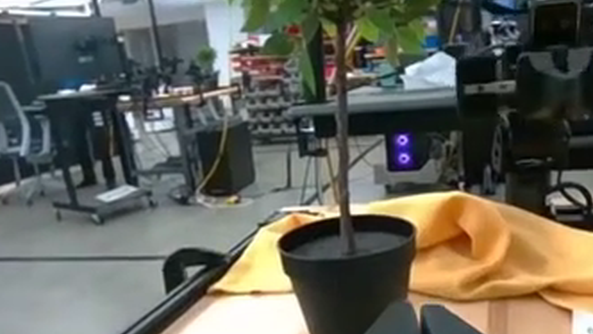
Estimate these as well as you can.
Estimate how far from the lens the spot at pixel x=202, y=74 is. Answer in m. Digits only. 5.21
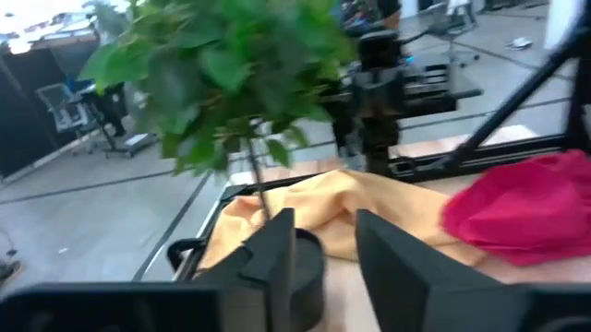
Estimate how far from the lens the spot at pixel x=57, y=49 is. Answer in m. Digits only. 4.13
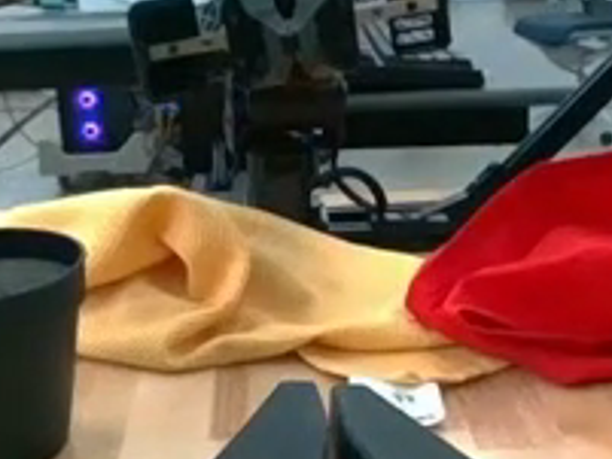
Estimate how far from the lens the spot at pixel x=7, y=284 is. Answer in m. Digits only. 0.53
